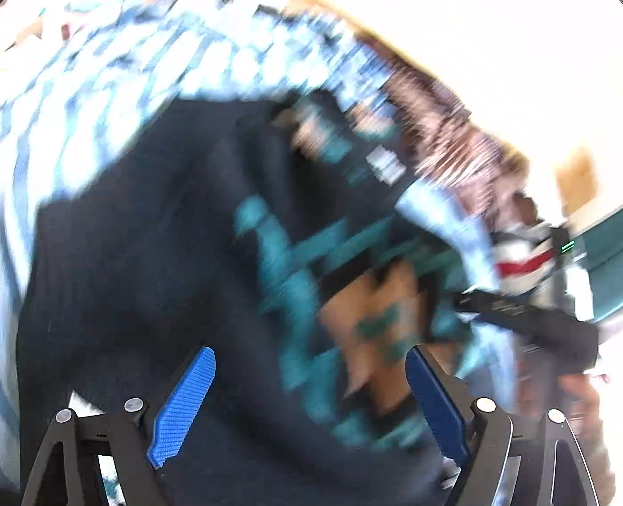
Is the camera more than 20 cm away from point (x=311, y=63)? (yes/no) yes
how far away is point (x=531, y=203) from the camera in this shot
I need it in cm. approx. 49.5 cm
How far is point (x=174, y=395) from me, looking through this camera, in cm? approx. 6.9 cm
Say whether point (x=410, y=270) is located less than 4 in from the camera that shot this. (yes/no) no
